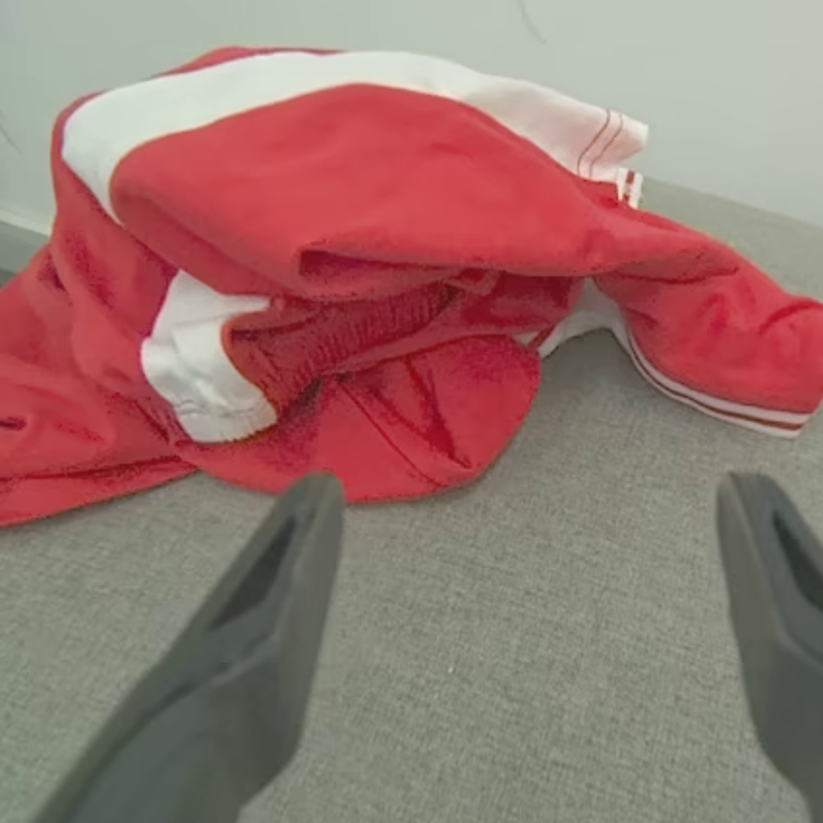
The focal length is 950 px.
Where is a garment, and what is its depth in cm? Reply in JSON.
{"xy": [344, 230], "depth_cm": 20.2}
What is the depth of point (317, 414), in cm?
26.2
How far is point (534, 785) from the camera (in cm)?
20.6
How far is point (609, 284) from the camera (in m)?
0.28
